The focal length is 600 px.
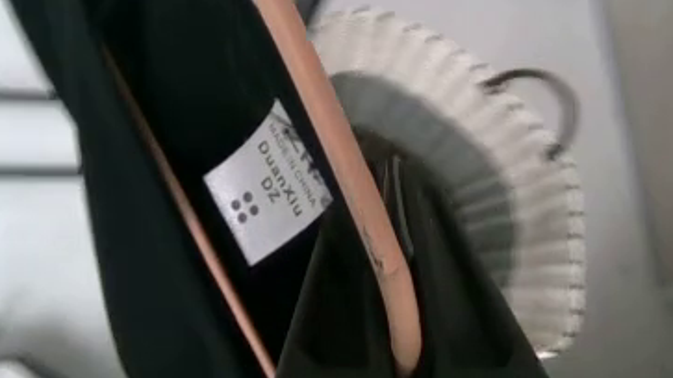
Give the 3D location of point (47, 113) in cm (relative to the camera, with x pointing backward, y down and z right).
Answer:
(-110.2, -13.8, -53.3)

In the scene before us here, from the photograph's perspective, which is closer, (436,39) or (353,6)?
(436,39)

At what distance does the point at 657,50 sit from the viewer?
4.591ft

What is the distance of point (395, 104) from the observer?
40.26 inches

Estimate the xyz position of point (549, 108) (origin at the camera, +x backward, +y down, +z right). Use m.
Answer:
(-1.439, -0.192, 0.509)

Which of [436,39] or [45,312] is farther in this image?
[45,312]

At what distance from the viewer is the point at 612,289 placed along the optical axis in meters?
1.379

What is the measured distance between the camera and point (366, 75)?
97.0 centimetres

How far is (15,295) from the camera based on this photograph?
1.029 m

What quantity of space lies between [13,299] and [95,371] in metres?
0.188

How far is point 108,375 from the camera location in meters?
1.043

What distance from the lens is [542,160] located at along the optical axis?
0.888 meters

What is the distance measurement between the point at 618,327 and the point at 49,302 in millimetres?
1194

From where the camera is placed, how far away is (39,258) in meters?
1.053

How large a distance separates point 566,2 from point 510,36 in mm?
203

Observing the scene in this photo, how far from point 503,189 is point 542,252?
0.449 ft

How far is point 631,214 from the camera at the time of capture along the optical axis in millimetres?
1432

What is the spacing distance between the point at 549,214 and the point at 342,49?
395mm

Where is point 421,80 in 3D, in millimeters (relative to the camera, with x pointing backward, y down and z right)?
(-942, -169, 133)

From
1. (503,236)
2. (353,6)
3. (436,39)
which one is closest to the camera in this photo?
(436,39)

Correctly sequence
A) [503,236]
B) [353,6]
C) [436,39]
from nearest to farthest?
[436,39], [503,236], [353,6]

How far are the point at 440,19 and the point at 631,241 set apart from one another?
69.0 centimetres
